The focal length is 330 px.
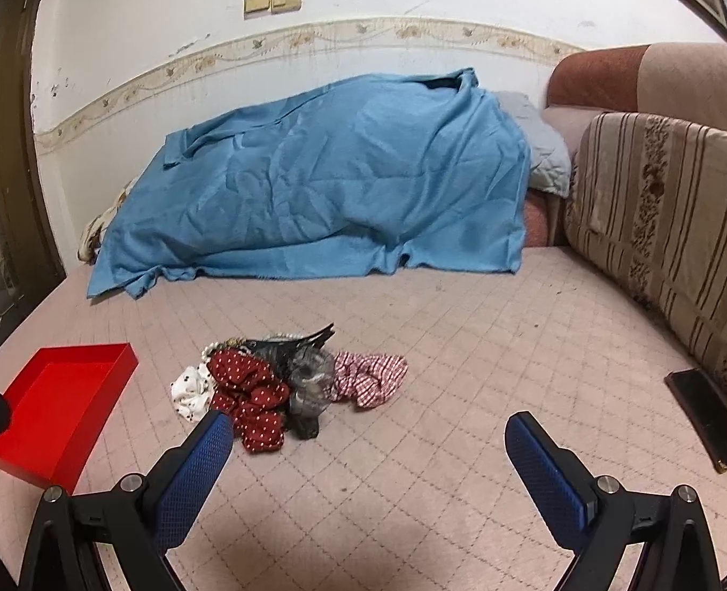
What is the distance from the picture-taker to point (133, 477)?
60 mm

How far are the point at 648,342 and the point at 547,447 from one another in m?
0.447

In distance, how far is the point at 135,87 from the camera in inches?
28.23

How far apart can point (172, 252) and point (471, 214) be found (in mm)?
623

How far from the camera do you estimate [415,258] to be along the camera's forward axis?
58.5cm

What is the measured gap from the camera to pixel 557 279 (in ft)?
1.685

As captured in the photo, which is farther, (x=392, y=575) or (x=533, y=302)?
(x=533, y=302)

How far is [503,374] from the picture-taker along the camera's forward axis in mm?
333

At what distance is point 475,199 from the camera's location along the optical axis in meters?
0.594

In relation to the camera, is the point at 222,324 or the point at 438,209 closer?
the point at 222,324

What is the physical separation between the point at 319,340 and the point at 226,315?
218 millimetres

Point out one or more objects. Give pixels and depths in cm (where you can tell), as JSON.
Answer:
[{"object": "white dotted scrunchie", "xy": [187, 392], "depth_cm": 28.7}, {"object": "dark phone", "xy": [706, 419]}, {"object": "checked pink scrunchie", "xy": [369, 375], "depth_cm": 31.6}, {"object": "black hair clip", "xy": [295, 343]}, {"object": "empty red tray", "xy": [60, 409]}, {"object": "red dotted scrunchie", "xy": [248, 387], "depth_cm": 25.4}]

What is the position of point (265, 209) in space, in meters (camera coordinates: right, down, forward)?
(-0.184, -0.164, 0.587)

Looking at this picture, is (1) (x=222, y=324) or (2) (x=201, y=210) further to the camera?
(2) (x=201, y=210)

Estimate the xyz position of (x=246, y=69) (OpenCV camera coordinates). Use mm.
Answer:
(-336, -655, 737)

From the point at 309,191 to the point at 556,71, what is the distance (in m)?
0.824

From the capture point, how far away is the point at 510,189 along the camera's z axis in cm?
56.4

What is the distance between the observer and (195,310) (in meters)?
0.499
